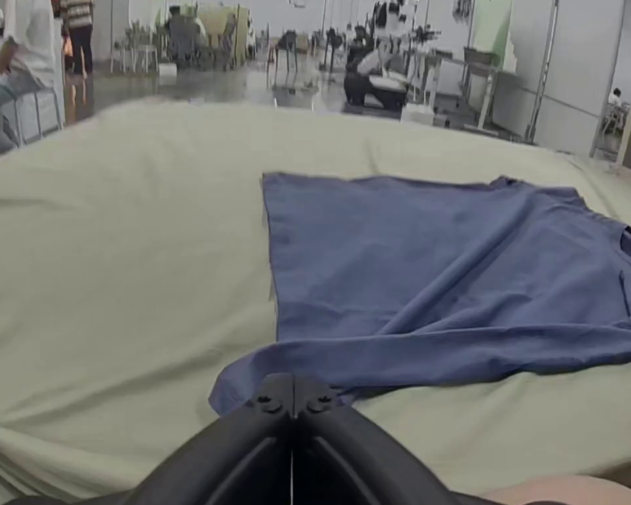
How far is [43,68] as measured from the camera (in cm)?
133.5

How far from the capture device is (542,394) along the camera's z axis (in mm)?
251

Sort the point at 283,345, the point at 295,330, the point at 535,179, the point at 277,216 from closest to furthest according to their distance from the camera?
the point at 283,345, the point at 295,330, the point at 277,216, the point at 535,179

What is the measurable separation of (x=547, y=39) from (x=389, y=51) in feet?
5.844

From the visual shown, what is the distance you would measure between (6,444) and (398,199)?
0.549m

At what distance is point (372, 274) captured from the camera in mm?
371

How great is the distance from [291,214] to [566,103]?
11.593ft

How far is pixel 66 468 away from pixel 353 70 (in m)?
4.485

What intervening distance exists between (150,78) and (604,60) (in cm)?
590.4

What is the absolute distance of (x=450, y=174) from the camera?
2.379ft

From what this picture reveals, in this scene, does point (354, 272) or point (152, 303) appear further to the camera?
point (354, 272)

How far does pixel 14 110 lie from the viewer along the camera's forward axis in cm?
145.7

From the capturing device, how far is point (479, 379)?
262 millimetres

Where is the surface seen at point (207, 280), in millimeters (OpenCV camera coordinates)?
(-100, 27, 338)

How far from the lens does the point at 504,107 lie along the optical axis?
154.61 inches

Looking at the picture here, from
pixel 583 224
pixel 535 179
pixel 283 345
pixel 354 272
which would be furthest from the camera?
pixel 535 179

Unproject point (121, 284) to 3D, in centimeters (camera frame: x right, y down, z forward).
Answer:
(-17.7, 3.2, 31.4)

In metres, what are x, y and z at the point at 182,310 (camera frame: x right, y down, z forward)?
(-0.110, 0.050, 0.299)

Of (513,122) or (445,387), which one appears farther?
(513,122)

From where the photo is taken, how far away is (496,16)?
3.303 m

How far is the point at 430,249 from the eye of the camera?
1.399ft

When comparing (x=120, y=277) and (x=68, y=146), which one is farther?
(x=68, y=146)

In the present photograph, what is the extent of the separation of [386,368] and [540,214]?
0.485m
